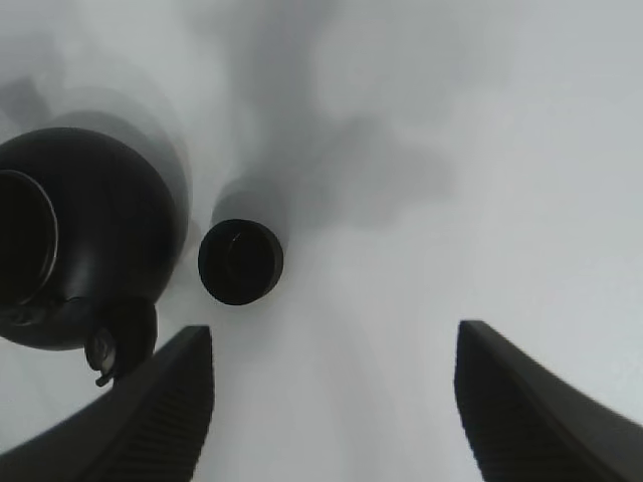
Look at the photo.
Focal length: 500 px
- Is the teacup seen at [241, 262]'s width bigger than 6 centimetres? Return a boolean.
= False
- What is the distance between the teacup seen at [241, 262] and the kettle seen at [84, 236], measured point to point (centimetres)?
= 9
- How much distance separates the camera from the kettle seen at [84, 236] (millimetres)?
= 262
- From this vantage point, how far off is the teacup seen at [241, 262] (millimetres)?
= 311
